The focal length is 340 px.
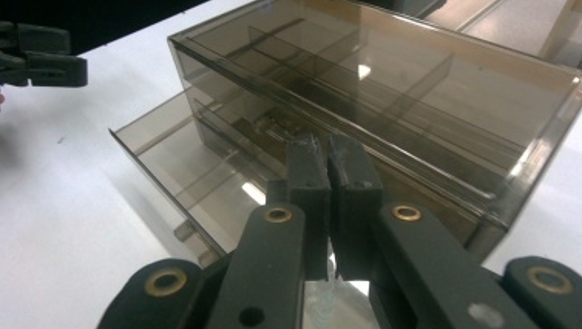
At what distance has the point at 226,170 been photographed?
0.948 feet

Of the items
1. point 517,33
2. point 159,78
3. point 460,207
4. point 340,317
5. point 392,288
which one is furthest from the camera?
point 517,33

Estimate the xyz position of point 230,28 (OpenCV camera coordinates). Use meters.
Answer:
(-0.047, -0.106, 0.261)

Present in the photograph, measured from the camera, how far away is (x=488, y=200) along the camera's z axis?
0.422 ft

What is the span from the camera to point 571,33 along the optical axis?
1.57m

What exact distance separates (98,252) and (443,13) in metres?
2.20

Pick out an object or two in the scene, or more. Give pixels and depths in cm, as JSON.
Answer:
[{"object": "open drawer", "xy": [172, 153], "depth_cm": 28.7}]

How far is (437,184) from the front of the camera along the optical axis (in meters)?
0.14

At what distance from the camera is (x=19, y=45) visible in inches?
12.91

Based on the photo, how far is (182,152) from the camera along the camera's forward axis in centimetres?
29.6

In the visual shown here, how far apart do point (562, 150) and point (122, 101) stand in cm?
42.8

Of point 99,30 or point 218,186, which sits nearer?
point 218,186

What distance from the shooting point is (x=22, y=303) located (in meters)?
0.22

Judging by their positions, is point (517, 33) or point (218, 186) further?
point (517, 33)

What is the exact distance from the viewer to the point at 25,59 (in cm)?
26.4

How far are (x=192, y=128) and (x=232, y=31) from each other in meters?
0.09

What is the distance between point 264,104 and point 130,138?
115 mm

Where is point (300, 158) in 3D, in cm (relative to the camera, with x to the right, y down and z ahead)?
(0.3, -0.2, 9.4)
